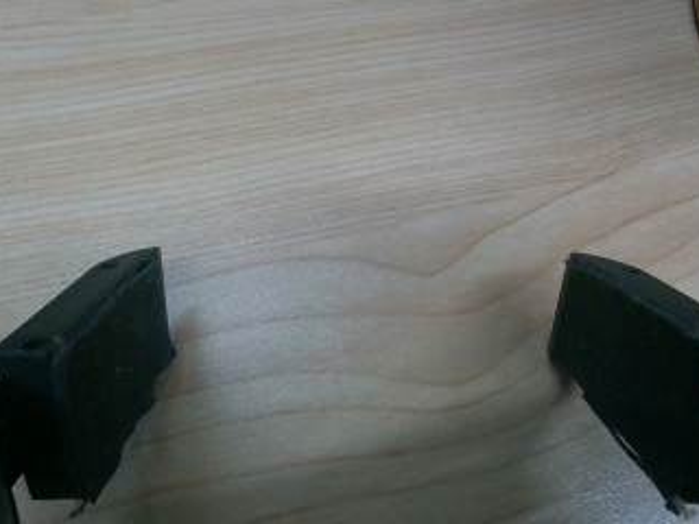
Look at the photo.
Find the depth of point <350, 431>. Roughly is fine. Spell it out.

eleven centimetres

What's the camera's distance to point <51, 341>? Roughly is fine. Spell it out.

six centimetres

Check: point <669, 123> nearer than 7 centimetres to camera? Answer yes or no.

no

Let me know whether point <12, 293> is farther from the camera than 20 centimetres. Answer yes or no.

no

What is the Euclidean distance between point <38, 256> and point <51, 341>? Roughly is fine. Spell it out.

seven centimetres

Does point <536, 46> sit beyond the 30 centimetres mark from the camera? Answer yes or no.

no

